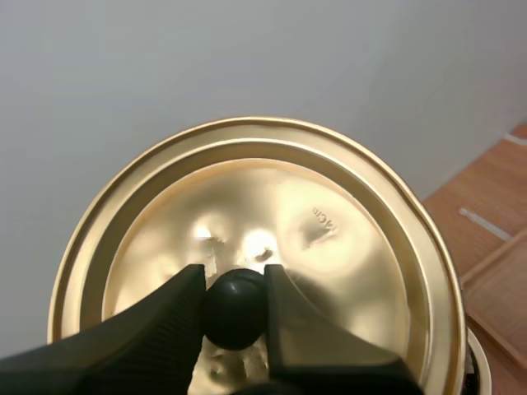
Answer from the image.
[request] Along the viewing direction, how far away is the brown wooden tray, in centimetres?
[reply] About 44.9 cm.
